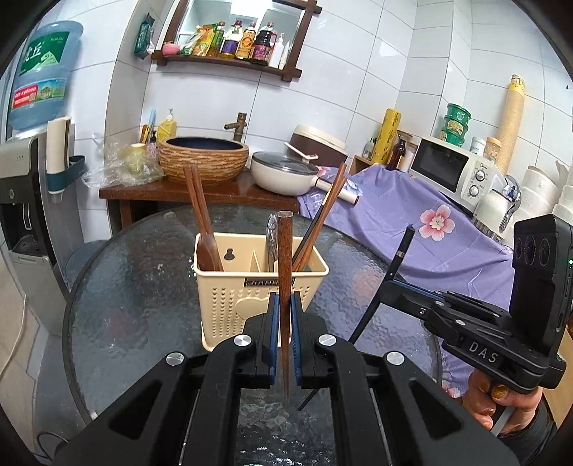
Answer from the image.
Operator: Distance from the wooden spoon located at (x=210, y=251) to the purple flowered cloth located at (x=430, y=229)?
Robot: It's about 850 millimeters.
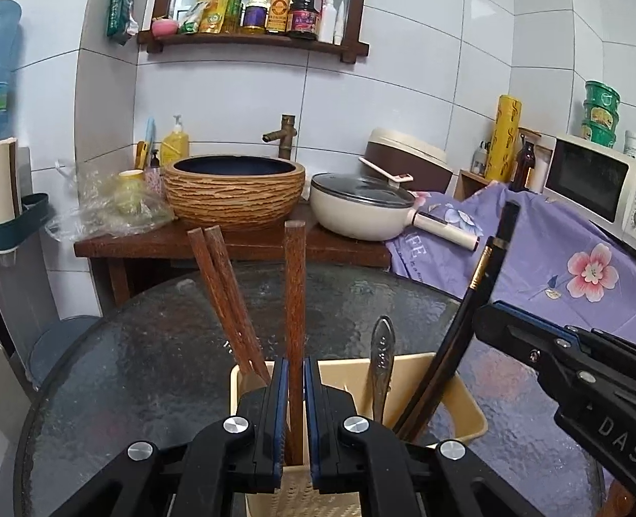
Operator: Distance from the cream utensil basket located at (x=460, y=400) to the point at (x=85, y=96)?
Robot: It's about 912 millimeters.
